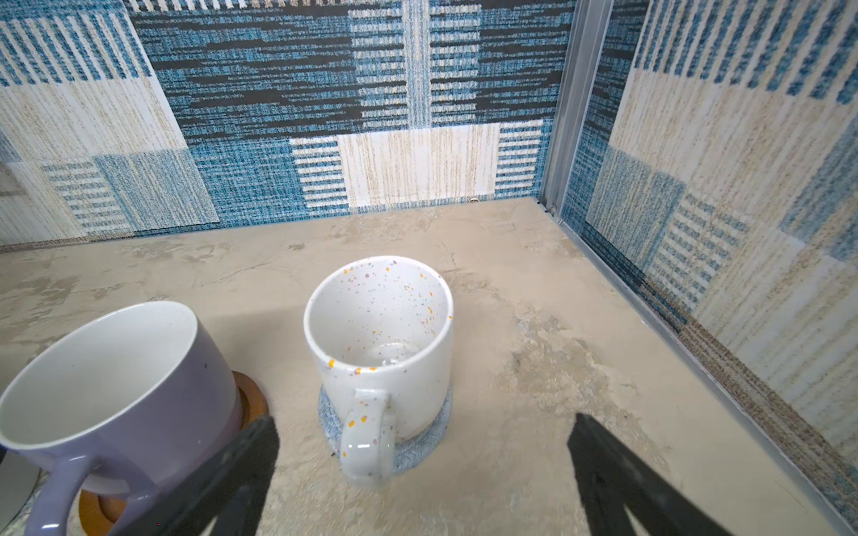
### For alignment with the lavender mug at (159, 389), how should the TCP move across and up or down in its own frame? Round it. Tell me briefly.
Shift 0.14 metres to the left and 0.04 metres down.

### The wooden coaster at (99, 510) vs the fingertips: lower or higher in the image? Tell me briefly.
The wooden coaster at (99, 510) is lower in the image.

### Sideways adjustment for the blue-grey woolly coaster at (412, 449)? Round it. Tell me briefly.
0.01 metres to the left, more or less.

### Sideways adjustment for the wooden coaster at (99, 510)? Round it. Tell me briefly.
0.20 metres to the left, more or less.

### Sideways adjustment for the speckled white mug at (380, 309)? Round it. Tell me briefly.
0.04 metres to the left, more or less.

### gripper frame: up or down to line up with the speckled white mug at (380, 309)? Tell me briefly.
You'd move down.

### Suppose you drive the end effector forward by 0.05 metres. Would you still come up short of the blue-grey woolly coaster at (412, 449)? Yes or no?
yes

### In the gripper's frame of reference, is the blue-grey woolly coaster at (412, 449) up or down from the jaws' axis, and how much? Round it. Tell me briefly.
About 0.12 metres down.

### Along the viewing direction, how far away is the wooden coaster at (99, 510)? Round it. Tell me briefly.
About 0.19 metres.

